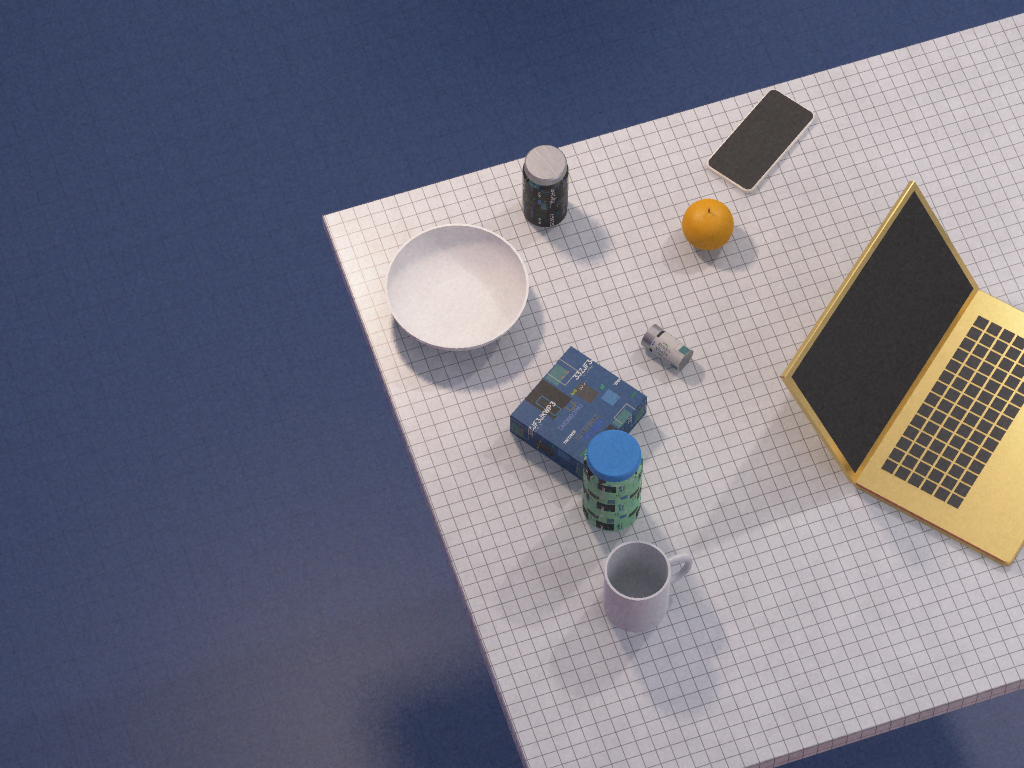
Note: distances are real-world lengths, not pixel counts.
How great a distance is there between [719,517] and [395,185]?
4.652 ft

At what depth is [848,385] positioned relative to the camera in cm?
503.7

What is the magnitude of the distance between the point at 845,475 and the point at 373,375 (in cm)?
126.4

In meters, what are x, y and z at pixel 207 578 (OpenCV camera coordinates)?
(-0.457, 0.292, 5.981)

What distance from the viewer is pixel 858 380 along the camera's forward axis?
5.05 m

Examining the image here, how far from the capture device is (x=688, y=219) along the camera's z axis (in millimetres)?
5210

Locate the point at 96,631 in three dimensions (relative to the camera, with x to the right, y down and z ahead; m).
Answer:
(-0.620, 0.369, 5.939)

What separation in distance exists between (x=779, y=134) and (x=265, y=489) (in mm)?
1144

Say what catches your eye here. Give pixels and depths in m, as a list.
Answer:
- laptop (922, 385): 5.138 m
- bowl (456, 286): 5.217 m

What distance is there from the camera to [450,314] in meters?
5.20

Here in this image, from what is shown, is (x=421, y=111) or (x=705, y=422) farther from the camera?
(x=421, y=111)

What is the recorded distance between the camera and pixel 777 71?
6.42 m

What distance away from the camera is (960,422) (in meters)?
5.11

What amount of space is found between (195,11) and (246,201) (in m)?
0.37

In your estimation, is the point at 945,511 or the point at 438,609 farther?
the point at 438,609

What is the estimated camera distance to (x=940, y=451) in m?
5.09

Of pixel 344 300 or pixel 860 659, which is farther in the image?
pixel 344 300

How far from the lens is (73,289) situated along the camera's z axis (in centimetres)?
622.2
